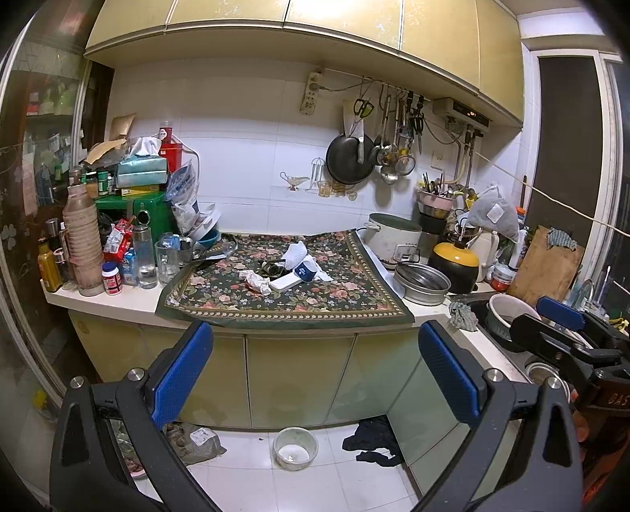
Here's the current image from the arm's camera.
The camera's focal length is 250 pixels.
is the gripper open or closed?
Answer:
it's open
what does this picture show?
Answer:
a cluttered kitchen with a floral cloth spread on the counter, utensils hanging on a white tiled wall, and yellowish cabinets above and below.
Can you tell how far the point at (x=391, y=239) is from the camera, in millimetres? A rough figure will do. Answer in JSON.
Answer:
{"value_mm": 956}
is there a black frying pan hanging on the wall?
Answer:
yes, a black pan is hanging on the tiled wall.
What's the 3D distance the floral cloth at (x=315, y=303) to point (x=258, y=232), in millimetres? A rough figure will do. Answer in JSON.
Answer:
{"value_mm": 518}
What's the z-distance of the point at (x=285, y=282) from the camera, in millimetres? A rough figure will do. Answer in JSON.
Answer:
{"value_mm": 782}
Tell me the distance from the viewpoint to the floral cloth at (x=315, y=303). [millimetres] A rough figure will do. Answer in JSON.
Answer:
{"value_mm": 726}
